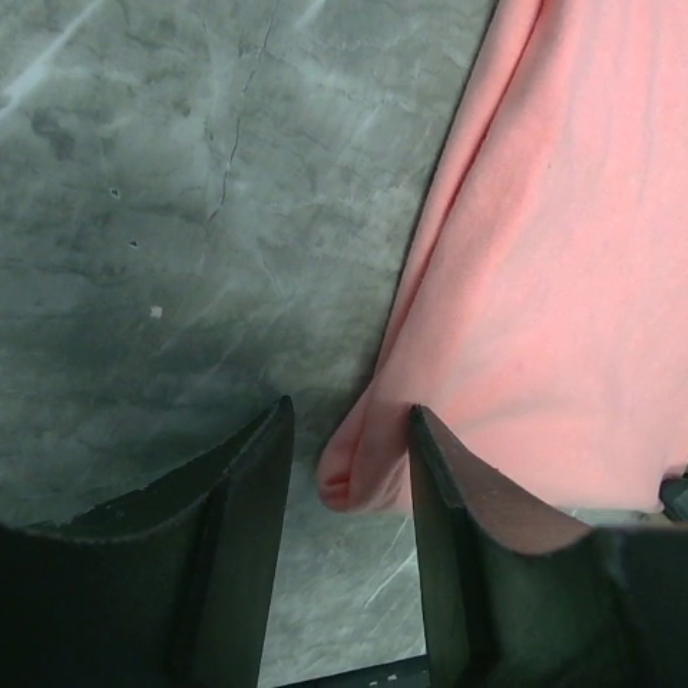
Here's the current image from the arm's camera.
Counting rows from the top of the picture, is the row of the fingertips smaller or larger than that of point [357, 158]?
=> Larger.
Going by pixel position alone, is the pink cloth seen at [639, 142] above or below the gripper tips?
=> Above.
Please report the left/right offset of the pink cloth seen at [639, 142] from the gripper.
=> 92 millimetres right.
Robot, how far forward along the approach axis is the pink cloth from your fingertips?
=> Approximately 86 millimetres.
